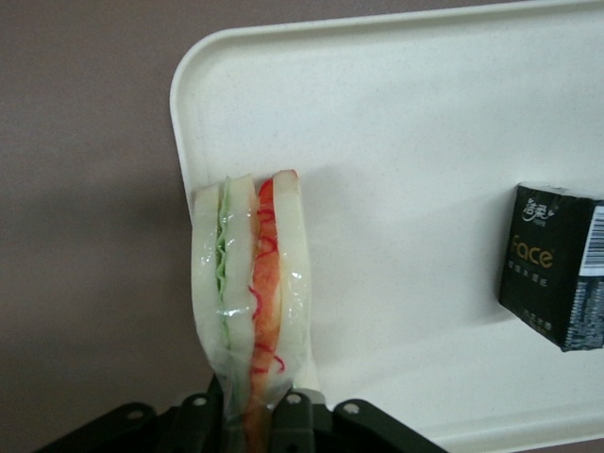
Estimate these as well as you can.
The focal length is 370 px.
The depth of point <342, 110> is 8 inches.
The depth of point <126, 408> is 4 inches.
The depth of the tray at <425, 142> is 8 inches.
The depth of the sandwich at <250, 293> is 5 inches.
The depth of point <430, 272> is 9 inches.
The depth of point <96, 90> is 7 inches.
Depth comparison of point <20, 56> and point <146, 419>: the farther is point <20, 56>.
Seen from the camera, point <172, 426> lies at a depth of 4 inches.
